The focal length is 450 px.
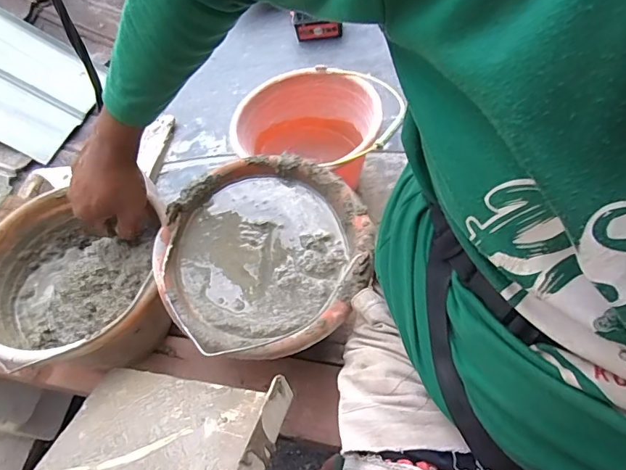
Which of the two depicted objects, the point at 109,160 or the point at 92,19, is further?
the point at 92,19

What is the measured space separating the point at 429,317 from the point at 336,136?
0.74 metres

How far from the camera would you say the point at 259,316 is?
48.0cm

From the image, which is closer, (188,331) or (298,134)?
(188,331)

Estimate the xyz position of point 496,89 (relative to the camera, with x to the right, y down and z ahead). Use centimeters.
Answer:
(7.3, -5.8, 19.1)

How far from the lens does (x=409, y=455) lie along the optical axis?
0.35m

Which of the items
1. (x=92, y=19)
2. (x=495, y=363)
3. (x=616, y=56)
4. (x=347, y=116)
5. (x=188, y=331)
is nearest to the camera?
(x=616, y=56)

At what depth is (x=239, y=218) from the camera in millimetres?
547

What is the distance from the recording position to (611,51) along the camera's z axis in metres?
0.16

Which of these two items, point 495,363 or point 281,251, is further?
point 281,251

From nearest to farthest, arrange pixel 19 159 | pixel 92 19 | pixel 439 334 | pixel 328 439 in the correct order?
pixel 439 334 → pixel 328 439 → pixel 19 159 → pixel 92 19

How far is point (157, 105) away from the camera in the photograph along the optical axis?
447mm

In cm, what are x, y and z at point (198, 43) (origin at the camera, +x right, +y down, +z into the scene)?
(-10.6, -17.5, 41.0)

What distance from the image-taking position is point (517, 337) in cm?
27.9

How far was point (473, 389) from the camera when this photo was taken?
0.31 m

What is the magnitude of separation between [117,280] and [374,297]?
0.972 feet

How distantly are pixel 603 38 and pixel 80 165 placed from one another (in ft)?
1.63

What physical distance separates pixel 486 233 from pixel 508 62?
0.278 feet

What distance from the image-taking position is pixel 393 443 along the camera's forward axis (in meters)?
0.35

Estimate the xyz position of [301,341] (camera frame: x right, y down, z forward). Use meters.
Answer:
(-0.013, 0.106, 0.441)

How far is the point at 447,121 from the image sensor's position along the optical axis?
23.8cm

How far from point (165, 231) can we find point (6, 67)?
1808 mm

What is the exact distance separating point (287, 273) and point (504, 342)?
0.902ft
